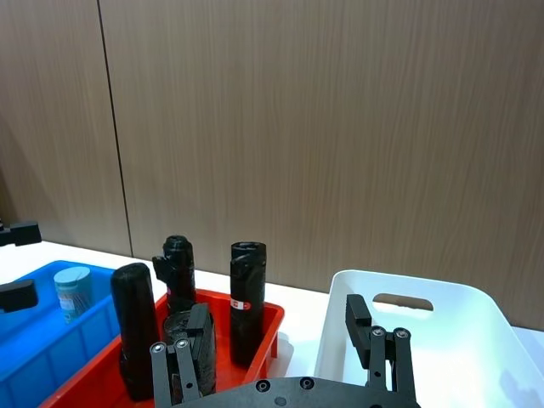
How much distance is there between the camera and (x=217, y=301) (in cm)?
48.2

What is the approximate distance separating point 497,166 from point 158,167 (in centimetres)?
57.2

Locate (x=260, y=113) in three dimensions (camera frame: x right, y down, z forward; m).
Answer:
(-0.017, -0.152, 0.559)

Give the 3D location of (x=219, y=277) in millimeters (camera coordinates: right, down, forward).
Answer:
(-102, 146, 671)

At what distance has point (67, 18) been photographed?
1.988 ft

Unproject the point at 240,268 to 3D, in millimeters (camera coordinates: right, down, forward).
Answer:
(-36, 78, 410)

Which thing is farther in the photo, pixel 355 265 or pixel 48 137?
pixel 48 137

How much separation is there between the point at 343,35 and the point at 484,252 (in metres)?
0.394

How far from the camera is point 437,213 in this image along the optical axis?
0.521 meters

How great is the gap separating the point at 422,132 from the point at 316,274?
0.302m

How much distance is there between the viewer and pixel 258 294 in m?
0.427

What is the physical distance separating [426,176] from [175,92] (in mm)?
445

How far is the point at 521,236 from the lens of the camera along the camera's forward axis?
19.41 inches

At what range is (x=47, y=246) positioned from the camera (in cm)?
78.2

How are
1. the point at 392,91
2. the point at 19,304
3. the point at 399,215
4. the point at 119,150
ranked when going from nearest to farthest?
the point at 19,304 → the point at 392,91 → the point at 399,215 → the point at 119,150

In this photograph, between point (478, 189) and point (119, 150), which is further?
point (119, 150)

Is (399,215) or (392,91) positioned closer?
(392,91)

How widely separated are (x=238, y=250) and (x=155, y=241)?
1.183ft

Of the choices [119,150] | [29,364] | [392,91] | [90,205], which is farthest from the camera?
[90,205]

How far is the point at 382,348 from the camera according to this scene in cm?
13.0

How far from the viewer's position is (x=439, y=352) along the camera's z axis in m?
0.452

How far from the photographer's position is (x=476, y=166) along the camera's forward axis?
0.483 metres

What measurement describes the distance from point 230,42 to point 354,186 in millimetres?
309
